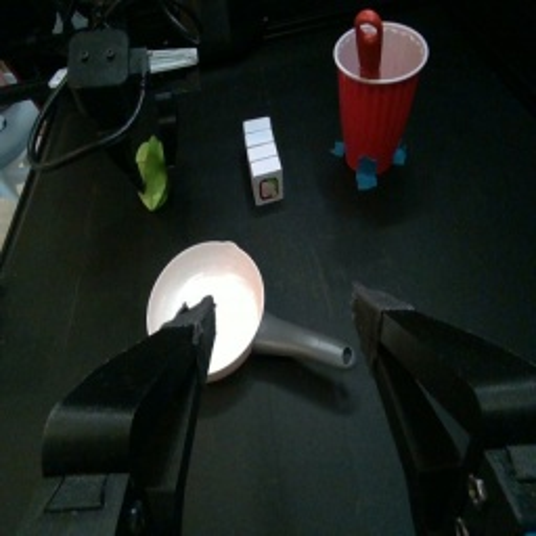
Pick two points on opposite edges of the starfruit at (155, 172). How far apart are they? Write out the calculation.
Actual span: about 3.4 cm
Endpoints: (140, 174), (165, 171)
Span in the image = sqrt((165 - 140)^2 + (174 - 171)^2) = 25 px
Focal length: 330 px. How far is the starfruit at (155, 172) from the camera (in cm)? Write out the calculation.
Depth = focal length * actual span / span in the image = 330 * 3.4 / 25 = 44.9 cm
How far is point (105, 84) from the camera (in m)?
0.304
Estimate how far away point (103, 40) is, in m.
0.318
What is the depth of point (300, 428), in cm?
29.5
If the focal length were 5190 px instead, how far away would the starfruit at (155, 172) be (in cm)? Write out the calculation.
Depth = focal length * actual span / span in the image = 5190 * 3.4 / 25 = 705.8 cm
